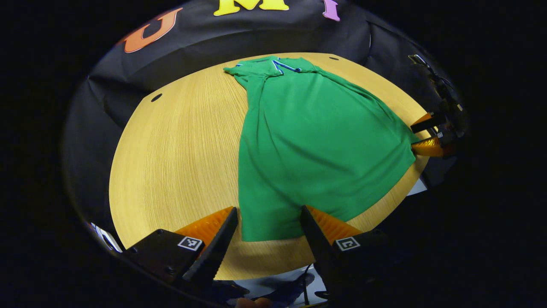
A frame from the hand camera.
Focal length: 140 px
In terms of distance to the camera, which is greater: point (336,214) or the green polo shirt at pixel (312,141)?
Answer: green polo shirt at pixel (312,141)
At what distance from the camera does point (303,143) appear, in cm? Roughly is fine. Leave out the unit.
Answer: 18
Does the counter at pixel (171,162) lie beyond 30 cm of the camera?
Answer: nope
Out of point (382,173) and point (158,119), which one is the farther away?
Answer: point (158,119)
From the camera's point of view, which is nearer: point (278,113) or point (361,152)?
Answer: point (361,152)
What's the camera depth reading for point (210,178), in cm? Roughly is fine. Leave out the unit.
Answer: 16
